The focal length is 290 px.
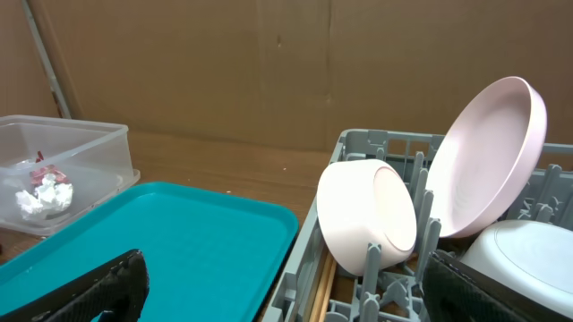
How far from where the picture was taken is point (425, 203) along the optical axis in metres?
0.312

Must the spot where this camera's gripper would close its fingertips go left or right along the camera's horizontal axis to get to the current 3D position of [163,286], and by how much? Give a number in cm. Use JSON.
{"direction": "left", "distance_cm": 13.1}

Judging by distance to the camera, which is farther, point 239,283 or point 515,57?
point 515,57

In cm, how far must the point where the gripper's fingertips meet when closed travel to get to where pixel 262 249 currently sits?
28.3

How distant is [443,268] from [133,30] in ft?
2.632

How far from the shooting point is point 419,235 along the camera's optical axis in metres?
0.330

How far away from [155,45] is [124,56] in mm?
114

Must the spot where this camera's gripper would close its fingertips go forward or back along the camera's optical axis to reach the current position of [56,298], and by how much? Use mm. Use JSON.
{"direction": "back", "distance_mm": 32}

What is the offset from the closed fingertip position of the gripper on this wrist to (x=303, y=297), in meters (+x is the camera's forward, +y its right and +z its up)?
(0.133, 0.016, -0.073)

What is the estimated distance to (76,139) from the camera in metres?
0.550

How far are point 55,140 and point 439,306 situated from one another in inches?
27.78

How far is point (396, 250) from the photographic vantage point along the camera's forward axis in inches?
9.40

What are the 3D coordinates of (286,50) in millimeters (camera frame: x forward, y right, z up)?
(577, 5, 218)

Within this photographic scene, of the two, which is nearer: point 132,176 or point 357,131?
point 357,131

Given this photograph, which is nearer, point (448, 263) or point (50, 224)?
point (448, 263)

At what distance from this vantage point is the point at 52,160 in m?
0.382

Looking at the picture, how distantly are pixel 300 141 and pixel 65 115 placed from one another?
0.803 m

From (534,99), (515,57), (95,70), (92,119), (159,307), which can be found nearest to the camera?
(534,99)

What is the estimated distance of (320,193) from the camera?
267 mm

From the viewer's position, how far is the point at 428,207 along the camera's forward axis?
31.2 centimetres

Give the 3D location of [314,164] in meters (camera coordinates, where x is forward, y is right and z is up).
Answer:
(0.586, 0.062, -0.009)

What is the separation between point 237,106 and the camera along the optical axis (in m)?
0.671

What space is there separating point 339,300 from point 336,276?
30 millimetres

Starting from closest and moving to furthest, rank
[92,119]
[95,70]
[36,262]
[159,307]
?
[159,307] < [36,262] < [95,70] < [92,119]

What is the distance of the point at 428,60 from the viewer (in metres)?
0.502

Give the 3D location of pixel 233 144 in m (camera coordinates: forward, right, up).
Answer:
(0.696, -0.121, 0.037)

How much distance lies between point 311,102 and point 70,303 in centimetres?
57.3
